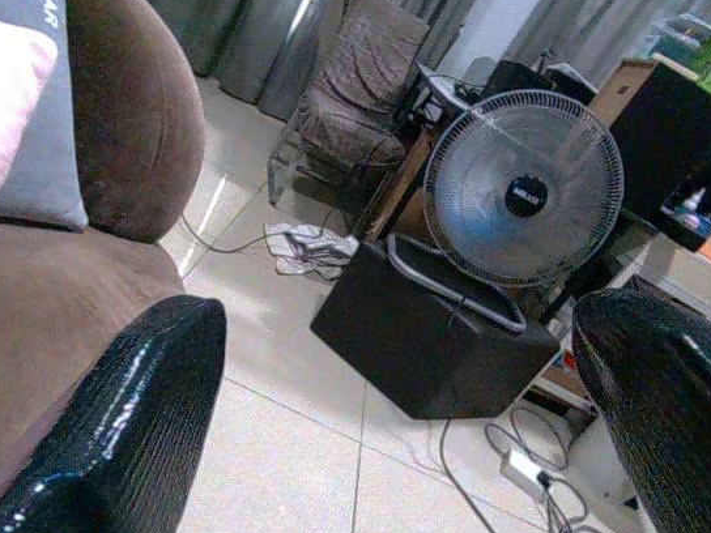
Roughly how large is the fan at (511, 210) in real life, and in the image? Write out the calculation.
True size ≈ 53.6 cm
Opposite edges: (463, 304), (569, 98)
Size in pixels = √((569 − 463)² + (304 − 98)²) = 232 px
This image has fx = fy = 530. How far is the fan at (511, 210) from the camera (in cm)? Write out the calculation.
Depth = focal length × true size / size in pixels = 530 × 53.6 / 232 = 122.4 cm
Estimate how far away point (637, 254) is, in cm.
150.4
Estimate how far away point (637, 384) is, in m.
0.081
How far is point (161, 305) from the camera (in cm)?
9.1
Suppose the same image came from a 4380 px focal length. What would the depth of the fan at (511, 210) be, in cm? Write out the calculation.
Depth = focal length × true size / size in pixels = 4380 × 53.6 / 232 = 1011.9 cm
